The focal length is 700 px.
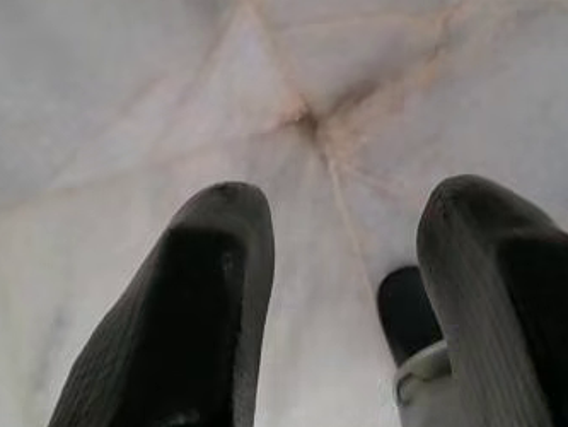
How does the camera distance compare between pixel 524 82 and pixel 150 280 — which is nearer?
pixel 150 280

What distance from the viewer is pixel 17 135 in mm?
740

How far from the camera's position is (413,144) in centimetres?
66.1

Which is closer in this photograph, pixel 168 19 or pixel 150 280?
pixel 150 280

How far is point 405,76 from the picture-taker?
26.18 inches

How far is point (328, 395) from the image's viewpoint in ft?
2.18

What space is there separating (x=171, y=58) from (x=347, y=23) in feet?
0.60

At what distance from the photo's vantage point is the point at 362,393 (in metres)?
0.66

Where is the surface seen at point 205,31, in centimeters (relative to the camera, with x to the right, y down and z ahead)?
(-8.0, -18.7, 70.5)

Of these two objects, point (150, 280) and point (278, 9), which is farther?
point (278, 9)

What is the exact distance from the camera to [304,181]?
0.68 meters

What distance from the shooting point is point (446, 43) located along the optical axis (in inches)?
25.96

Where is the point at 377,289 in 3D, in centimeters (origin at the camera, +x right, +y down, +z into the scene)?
(8.9, 7.1, 66.2)

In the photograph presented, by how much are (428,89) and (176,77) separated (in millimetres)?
255

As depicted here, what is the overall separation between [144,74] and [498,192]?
2.162ft

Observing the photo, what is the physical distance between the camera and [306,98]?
0.68m

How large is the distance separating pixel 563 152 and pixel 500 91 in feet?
0.27

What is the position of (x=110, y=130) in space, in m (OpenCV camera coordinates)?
(-0.179, -0.086, 0.718)

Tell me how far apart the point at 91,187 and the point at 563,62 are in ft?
1.58

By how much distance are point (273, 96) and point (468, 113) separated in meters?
0.19

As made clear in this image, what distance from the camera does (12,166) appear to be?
29.03 inches
